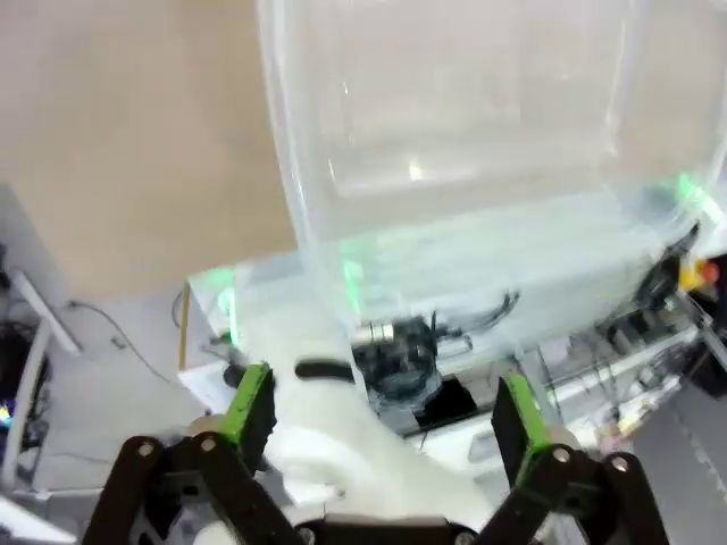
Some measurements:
Operator: Depth of the point at (178, 211) from the viewer? [m]
Robot: 0.276
Operator: Depth of the point at (493, 164) from the viewer? [m]
Robot: 0.315
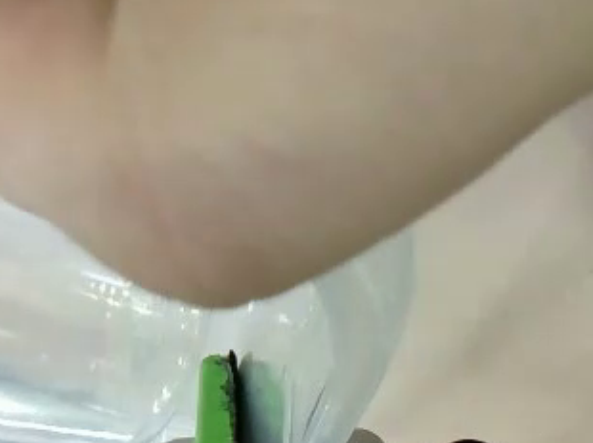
Operator: Depth of the point at (578, 149) from the viewer? [m]
Robot: 0.273
Operator: Depth of the point at (582, 306) from the viewer? [m]
Robot: 0.344
